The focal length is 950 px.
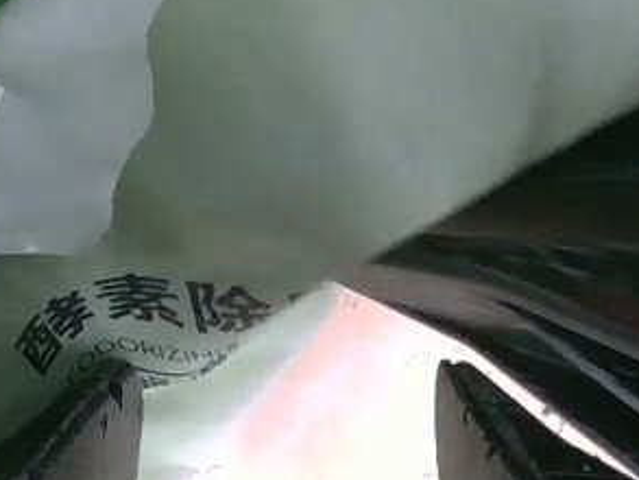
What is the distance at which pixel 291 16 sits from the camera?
0.339 ft

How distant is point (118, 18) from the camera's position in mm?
95

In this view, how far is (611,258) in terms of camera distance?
111 millimetres

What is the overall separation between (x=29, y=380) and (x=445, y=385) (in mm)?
58

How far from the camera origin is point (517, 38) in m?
0.11

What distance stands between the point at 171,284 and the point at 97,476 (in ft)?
0.09

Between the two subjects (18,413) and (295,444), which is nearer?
(18,413)

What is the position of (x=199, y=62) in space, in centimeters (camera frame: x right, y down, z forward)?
(-1.3, -2.0, 10.5)

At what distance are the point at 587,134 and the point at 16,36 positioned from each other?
6.9cm

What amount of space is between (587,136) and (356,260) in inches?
1.32

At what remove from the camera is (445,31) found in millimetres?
108

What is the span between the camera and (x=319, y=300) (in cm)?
17.5

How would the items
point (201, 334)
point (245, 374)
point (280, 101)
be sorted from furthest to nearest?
1. point (245, 374)
2. point (201, 334)
3. point (280, 101)

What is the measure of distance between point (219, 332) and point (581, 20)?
0.223 ft

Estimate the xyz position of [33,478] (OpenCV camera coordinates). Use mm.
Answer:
(-29, 24, 94)

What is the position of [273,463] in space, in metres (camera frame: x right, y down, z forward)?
(-0.009, 0.043, 0.181)

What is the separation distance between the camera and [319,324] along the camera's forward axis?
0.18 metres

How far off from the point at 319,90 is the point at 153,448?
0.08 m

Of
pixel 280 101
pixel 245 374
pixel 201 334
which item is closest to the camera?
pixel 280 101

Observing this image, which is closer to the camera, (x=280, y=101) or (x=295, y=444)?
(x=280, y=101)

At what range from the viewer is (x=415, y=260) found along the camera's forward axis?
0.417 feet

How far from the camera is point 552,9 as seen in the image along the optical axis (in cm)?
10.7
